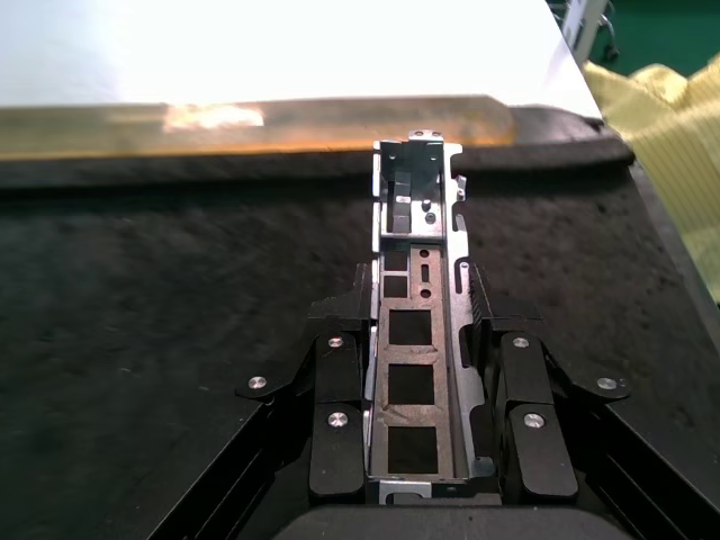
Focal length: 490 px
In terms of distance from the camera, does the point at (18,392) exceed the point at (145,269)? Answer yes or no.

No.

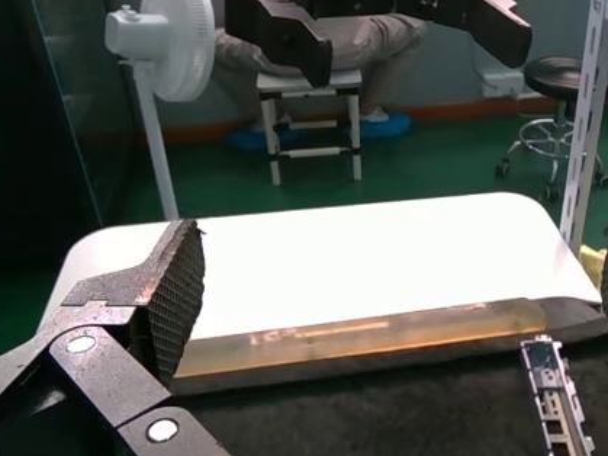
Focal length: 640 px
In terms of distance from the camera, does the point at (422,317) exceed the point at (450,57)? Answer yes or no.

No.

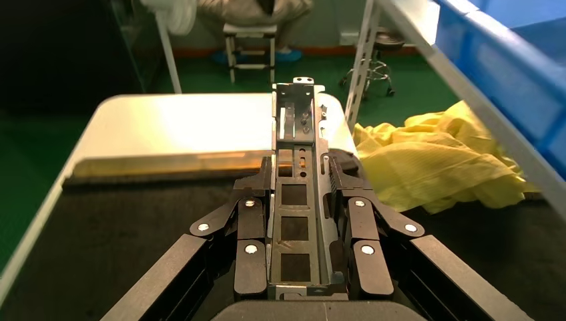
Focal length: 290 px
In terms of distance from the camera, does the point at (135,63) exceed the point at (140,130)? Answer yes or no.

Yes.

